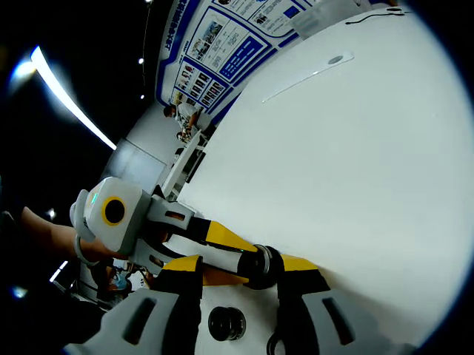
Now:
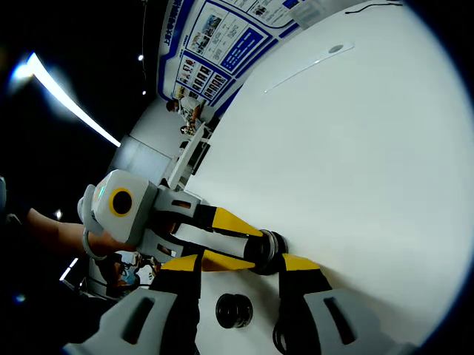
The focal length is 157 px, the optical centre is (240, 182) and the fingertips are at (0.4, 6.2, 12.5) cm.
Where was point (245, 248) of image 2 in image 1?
[239, 263]
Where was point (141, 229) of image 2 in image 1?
[133, 239]
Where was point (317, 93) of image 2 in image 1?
[315, 105]
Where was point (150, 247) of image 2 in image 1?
[142, 257]
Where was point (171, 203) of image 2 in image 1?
[164, 214]
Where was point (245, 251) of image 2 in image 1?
[239, 266]
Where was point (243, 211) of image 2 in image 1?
[237, 224]
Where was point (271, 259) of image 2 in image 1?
[265, 273]
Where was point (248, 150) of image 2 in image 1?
[244, 161]
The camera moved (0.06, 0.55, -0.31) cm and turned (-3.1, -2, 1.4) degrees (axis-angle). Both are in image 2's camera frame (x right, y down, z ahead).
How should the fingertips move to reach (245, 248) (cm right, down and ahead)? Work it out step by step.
Same point in image 1: (239, 263)
Lens distortion: small
With the camera's turn undone = (239, 263) rotated by (3.1, 2, -1.4) degrees = (246, 253)
Shift in y = 253 - 248 = 5 px, too small to triangulate
Estimated depth: about 14.6 cm
Right of the camera: about 0.5 cm
Down from the camera: about 6.5 cm
From the fingertips = (right, down, depth) - fingertips = (0.5, 6.5, 14.6) - (0.4, 6.2, 12.5) = (0.1, 0.3, 2.1) cm
Is that point where the fingertips would close? no
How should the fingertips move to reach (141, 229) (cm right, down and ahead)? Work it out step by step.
Same point in image 1: (133, 239)
Lens distortion: too large to triangulate
Estimated depth: about 13.4 cm
Right of the camera: about -10.2 cm
Down from the camera: about 4.8 cm
From the fingertips = (right, down, depth) - fingertips = (-10.2, 4.8, 13.4) - (0.4, 6.2, 12.5) = (-10.6, -1.4, 0.9) cm
Is that point where the fingertips would close? no
